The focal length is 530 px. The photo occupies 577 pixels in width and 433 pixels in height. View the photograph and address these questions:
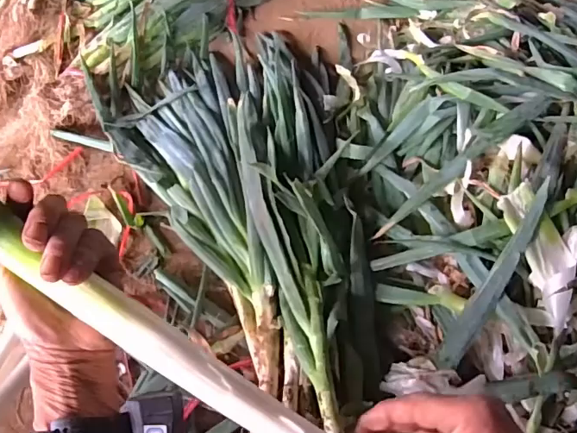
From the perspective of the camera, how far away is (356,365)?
816mm

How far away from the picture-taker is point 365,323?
0.850 metres

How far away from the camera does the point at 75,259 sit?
304mm

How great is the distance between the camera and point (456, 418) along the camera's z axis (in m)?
0.300
